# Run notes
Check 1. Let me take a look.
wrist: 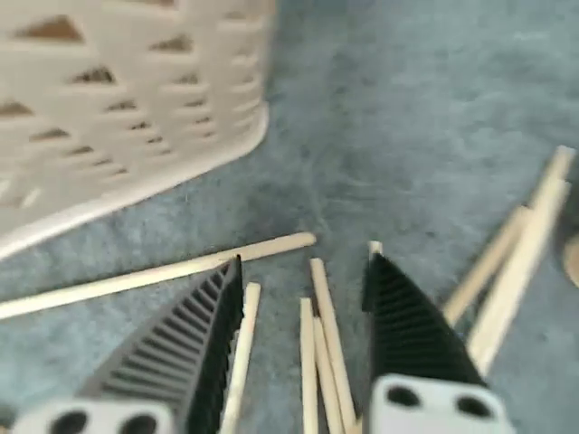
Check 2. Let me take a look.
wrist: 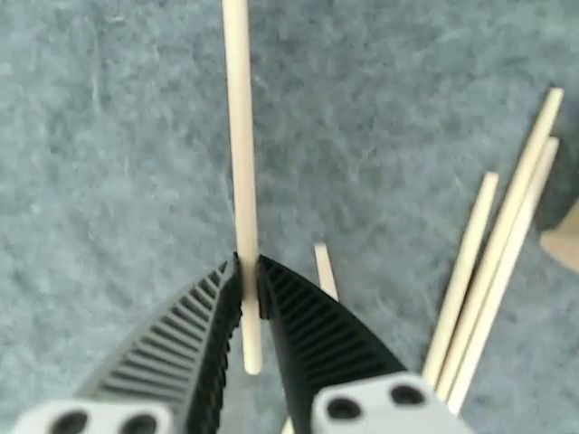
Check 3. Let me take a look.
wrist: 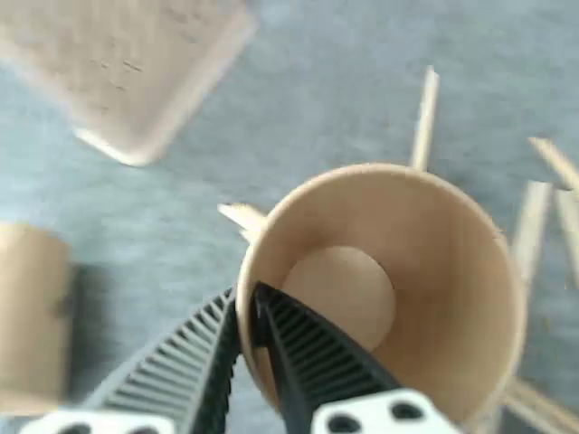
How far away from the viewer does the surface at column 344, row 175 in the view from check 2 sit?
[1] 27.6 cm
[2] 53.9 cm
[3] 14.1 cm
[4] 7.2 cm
3
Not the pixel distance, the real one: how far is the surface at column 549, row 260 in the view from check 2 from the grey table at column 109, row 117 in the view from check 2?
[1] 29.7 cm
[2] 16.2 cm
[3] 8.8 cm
2
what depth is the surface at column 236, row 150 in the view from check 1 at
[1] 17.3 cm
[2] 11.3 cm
1
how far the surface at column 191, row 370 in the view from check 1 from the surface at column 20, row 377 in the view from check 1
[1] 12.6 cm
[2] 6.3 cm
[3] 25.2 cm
1
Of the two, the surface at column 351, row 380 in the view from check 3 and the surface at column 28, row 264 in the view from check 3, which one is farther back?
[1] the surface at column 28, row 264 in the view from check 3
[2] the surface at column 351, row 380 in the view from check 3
1
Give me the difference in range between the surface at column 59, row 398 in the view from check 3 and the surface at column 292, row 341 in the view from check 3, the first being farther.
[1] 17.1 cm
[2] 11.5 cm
2
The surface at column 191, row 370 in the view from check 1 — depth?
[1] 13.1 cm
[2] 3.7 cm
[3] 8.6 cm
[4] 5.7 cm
3
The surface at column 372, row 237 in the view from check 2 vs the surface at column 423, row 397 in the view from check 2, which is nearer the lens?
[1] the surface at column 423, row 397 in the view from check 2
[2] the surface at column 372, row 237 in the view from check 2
1
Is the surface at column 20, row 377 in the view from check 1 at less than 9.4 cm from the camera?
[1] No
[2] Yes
1
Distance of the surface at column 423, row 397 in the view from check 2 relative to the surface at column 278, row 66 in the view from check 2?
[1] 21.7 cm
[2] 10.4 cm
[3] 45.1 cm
2
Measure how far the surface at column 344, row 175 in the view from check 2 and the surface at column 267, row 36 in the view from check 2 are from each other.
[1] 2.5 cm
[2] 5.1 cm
2
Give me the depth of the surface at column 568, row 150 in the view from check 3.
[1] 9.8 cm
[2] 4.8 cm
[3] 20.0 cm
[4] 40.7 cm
3
